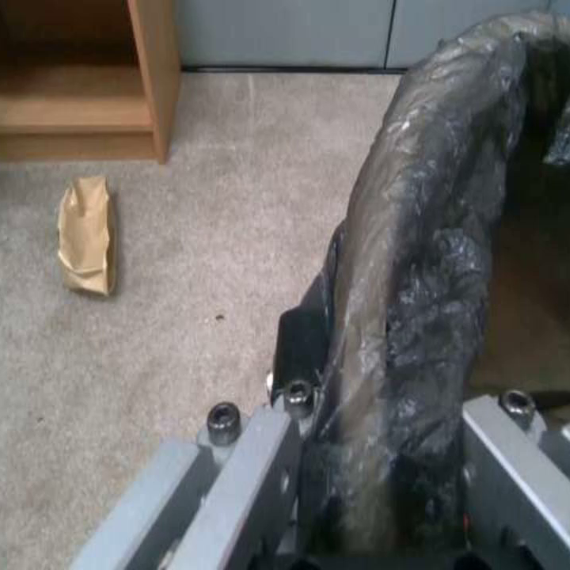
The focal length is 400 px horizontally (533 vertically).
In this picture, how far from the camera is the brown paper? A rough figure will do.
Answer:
Roughly 69 cm.
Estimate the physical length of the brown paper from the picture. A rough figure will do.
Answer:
Somewhere around 19 cm.
